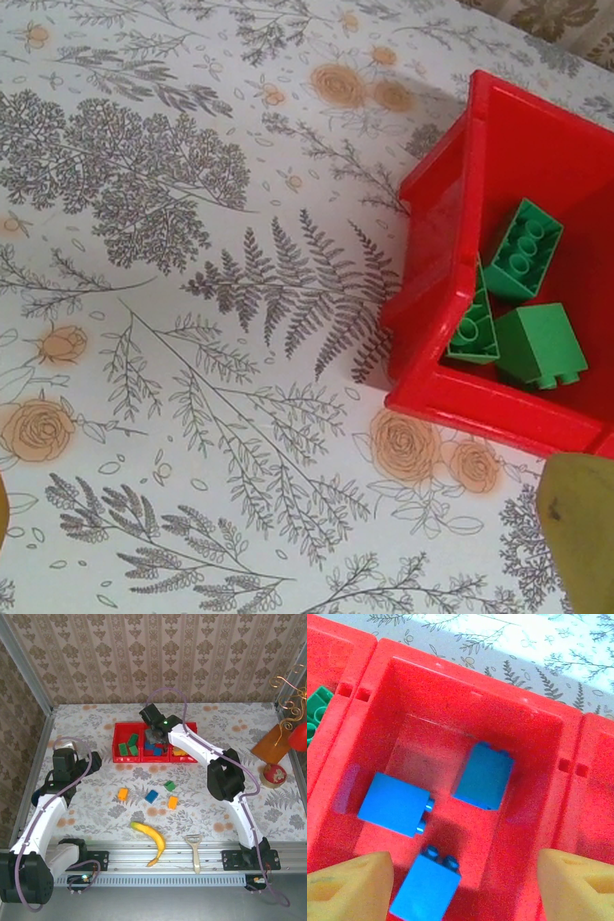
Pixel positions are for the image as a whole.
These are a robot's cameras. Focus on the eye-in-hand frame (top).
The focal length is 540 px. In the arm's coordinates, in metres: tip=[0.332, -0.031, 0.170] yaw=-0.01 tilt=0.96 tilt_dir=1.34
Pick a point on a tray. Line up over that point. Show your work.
Tray: at (476, 414)
Spot straight below the gripper: (163, 531)
Offset right in the picture ≈ 0.139 m
Offset up in the picture ≈ 0.049 m
Picture right, in the arm's axes = (cos(yaw), sin(yaw)) = (cos(-0.01), sin(-0.01)) = (1.000, -0.010)
Picture up, in the arm's axes = (-sin(yaw), cos(yaw)) = (0.010, 1.000)
Move = offset right * picture right + offset up * picture up = 0.139 * (1.000, -0.010) + 0.049 * (0.010, 1.000) = (0.139, 0.048) m
New position = tip + move = (0.332, -0.031) + (0.139, 0.048) = (0.471, 0.017) m
Length of the move = sqrt(0.139^2 + 0.048^2) = 0.147 m
Lined up before moving (within 0.02 m)? 0.147 >= 0.02, so no
